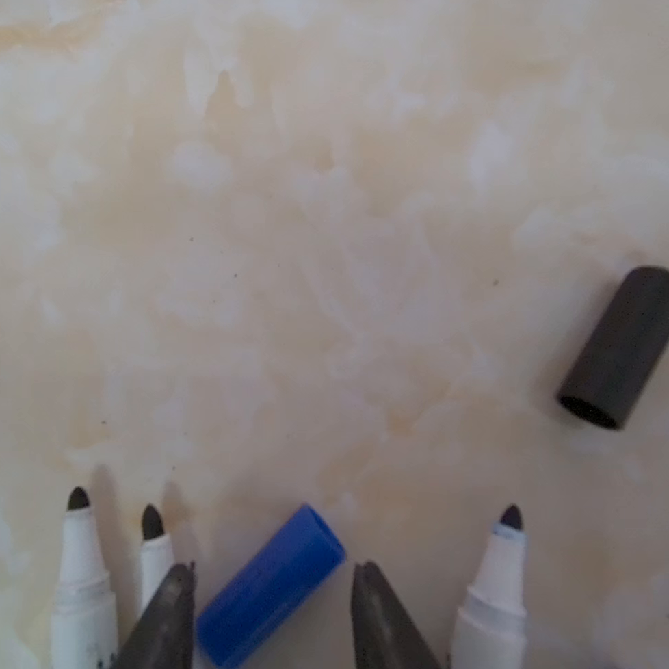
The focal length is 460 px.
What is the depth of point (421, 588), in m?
0.106
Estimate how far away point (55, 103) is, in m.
0.131
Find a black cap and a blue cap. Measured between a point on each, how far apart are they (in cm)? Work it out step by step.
Black cap: pixel (605, 382), depth ≈ 10.0 cm
Blue cap: pixel (299, 556), depth ≈ 9.9 cm
Difference in the image plane ≈ 7.5 cm
Depth difference = 10.0 - 9.9 = 0.1 cm
Distance = √(difference in the image plane² + depth difference²) = √(7.5² + 0.1²) = 7.5 cm
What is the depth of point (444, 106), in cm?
12.3
